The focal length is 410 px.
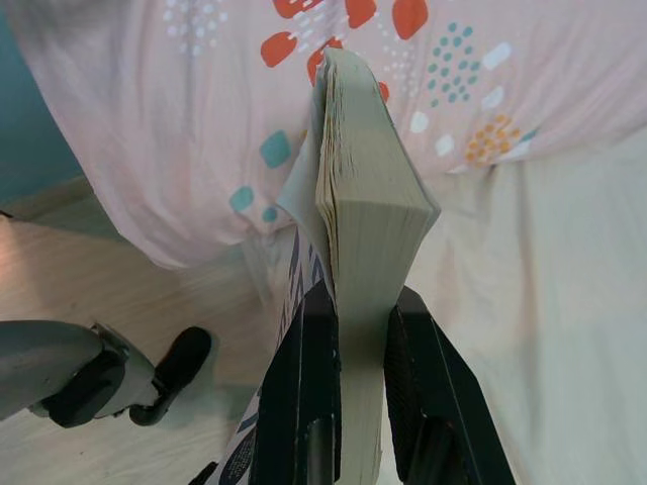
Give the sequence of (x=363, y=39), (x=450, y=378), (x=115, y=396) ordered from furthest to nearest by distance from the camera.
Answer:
(x=115, y=396)
(x=363, y=39)
(x=450, y=378)

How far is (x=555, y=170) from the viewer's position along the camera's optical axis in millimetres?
405

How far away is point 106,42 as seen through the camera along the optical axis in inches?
12.05

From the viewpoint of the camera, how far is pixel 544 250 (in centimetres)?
38.5

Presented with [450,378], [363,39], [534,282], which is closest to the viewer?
[450,378]

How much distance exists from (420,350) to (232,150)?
0.28 m

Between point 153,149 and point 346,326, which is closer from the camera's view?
point 346,326

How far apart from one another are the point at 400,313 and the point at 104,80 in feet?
1.07

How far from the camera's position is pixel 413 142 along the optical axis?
35.4 centimetres

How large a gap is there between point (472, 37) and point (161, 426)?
797 millimetres

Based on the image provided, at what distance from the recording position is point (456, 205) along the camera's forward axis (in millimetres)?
402

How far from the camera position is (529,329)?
36.5 centimetres

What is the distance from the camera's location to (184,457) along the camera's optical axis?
2.454 ft

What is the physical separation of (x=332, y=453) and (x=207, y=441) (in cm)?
79.1

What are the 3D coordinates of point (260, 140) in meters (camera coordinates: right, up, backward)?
(-0.050, 0.078, -0.327)

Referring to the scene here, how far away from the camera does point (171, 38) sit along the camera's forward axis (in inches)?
11.88

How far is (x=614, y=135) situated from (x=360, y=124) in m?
0.42

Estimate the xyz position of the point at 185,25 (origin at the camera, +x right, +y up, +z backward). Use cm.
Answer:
(-10.1, 15.6, -29.9)

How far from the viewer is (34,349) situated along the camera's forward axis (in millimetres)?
354

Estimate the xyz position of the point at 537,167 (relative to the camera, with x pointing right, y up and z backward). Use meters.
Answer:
(0.213, 0.071, -0.406)

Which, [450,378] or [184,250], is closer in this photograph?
[450,378]

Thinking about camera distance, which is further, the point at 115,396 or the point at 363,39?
the point at 115,396

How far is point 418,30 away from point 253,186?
180 mm
